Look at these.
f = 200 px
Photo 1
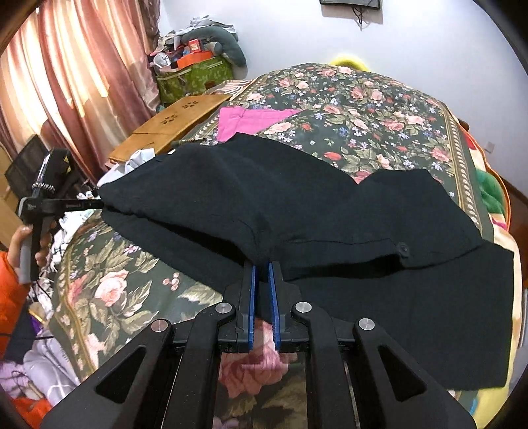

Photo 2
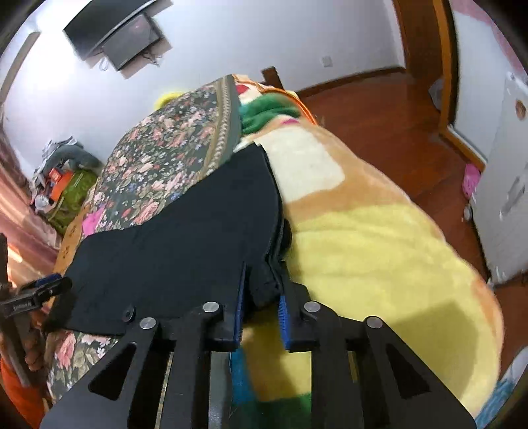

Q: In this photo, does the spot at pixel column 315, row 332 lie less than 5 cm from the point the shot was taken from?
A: Nope.
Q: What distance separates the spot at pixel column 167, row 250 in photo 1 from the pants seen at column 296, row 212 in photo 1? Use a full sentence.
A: The 3D distance between the spot at pixel column 167, row 250 in photo 1 and the pants seen at column 296, row 212 in photo 1 comes to 10.7 cm.
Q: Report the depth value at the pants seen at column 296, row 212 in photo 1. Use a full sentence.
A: By my estimate, the pants seen at column 296, row 212 in photo 1 is 16.2 cm from the camera.
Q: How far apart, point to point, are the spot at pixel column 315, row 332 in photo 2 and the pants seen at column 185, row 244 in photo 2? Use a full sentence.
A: In the real scene, the spot at pixel column 315, row 332 in photo 2 and the pants seen at column 185, row 244 in photo 2 are separated by 14.5 cm, point to point.
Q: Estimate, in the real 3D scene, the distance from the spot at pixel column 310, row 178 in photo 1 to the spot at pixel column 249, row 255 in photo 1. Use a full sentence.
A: The straight-line distance between the spot at pixel column 310, row 178 in photo 1 and the spot at pixel column 249, row 255 in photo 1 is 14.6 cm.
